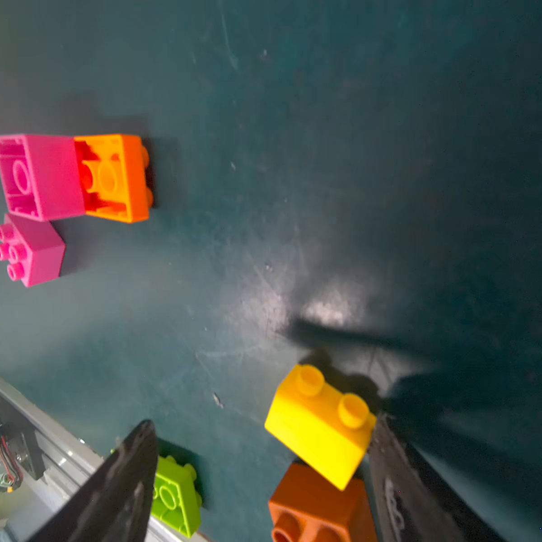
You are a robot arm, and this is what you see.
Wrist camera up/down from the gripper's centerline toward the orange brick at (317,512): down
the yellow brick at (323,422) left-right relation to gripper: right
sideways move to the orange brick at (317,512) (cm; use signs: + is left): -2.0
